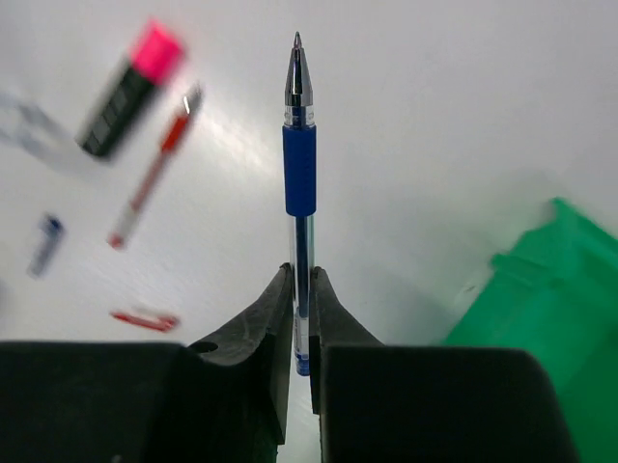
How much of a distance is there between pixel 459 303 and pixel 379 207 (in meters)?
0.101

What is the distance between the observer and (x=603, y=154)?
0.966 feet

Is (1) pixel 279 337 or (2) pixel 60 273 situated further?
(2) pixel 60 273

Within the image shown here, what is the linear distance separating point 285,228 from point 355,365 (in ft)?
0.891

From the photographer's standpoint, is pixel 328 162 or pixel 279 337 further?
pixel 328 162

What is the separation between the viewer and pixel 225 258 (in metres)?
0.306

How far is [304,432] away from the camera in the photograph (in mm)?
66

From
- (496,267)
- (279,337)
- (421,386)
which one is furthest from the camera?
(496,267)

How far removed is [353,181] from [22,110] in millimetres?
271

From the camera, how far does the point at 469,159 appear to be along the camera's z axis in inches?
11.68

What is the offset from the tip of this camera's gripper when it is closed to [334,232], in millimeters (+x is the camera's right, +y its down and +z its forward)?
(19, -16, 153)

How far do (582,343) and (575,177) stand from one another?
0.133m

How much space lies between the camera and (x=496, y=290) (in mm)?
276

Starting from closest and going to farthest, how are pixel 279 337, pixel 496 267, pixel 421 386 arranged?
pixel 421 386, pixel 279 337, pixel 496 267

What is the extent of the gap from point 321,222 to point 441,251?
0.099 m

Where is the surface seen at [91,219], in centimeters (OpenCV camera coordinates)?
(-18.4, -0.8, 30.6)

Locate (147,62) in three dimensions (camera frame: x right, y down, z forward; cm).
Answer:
(-12.8, -12.5, 28.2)

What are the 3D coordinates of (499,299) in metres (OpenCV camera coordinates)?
(0.128, 0.050, 0.265)

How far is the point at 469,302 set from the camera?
0.303 m

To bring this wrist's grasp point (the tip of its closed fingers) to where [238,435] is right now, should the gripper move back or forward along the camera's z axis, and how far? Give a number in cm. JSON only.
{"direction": "back", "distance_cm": 9.3}

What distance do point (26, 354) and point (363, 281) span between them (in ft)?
0.917

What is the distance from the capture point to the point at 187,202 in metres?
0.303

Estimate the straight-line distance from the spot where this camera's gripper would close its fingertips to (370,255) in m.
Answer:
0.161

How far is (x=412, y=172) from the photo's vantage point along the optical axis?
29.8cm

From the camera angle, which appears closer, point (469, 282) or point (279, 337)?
point (279, 337)

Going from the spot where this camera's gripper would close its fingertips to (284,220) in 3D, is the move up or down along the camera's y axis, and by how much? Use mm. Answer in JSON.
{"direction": "up", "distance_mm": 26}

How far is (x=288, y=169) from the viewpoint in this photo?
12.3 cm
